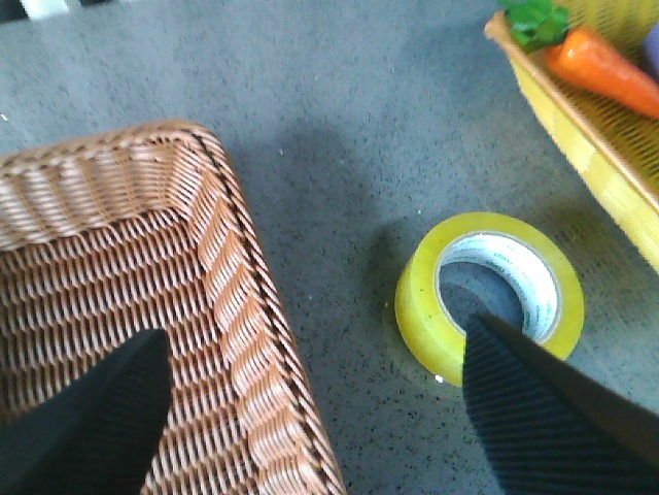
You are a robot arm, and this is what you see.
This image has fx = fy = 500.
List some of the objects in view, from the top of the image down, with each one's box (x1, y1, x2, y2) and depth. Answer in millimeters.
- yellow basket: [485, 0, 659, 272]; 361 mm
- orange toy carrot: [502, 0, 659, 119]; 411 mm
- brown wicker basket: [0, 122, 345, 494]; 355 mm
- yellow tape roll: [395, 212, 585, 386]; 333 mm

